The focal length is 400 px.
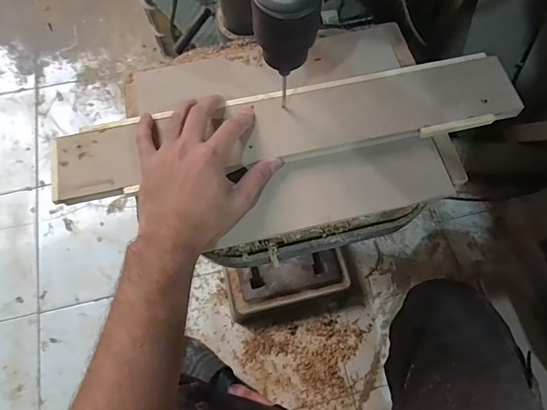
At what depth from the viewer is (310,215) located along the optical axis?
37.3 centimetres

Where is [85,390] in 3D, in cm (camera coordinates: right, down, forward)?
(-12.2, 12.1, 26.3)

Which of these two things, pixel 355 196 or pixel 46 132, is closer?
pixel 355 196

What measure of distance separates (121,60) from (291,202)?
0.954 meters

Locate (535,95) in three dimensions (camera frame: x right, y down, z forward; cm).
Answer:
(63.8, -26.7, 97.9)

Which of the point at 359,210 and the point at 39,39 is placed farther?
the point at 39,39

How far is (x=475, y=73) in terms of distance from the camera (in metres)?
0.411

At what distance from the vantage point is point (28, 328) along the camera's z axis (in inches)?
33.61

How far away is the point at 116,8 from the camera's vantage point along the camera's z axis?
1.194 m

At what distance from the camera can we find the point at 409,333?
558mm

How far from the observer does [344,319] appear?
85.2 centimetres

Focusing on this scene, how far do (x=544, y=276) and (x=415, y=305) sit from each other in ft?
1.297

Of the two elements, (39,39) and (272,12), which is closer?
(272,12)

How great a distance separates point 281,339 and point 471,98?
0.609 meters

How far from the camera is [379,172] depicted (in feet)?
1.279

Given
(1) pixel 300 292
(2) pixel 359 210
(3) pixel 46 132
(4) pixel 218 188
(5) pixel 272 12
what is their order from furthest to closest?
(3) pixel 46 132
(1) pixel 300 292
(2) pixel 359 210
(4) pixel 218 188
(5) pixel 272 12

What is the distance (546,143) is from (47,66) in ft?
4.102

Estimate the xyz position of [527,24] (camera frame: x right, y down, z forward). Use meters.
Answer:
(0.558, -0.395, 0.880)

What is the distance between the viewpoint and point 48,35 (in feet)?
3.838

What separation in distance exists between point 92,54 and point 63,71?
92mm

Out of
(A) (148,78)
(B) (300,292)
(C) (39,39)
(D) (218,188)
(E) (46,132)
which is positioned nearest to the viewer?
(D) (218,188)

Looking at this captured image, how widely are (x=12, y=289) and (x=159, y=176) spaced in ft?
2.470

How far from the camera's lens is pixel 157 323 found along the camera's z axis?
286 millimetres
